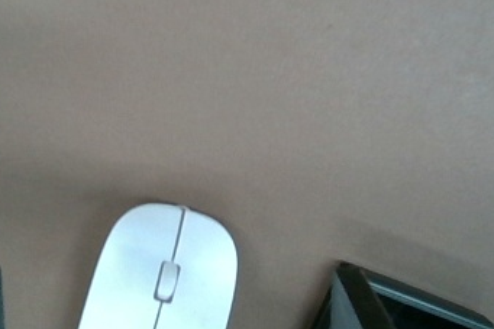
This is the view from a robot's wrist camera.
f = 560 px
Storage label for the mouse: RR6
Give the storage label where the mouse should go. The mouse should go to RR6.
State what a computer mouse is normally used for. It is normally used to move a pointer and click on things on a computer screen.
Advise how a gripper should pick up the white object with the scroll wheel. Grip it gently by its two long sides, keeping clear of the buttons and scroll wheel.
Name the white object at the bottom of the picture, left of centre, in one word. Mouse
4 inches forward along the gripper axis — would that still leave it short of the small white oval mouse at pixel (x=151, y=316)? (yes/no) No
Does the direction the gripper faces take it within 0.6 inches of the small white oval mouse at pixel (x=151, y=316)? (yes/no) No
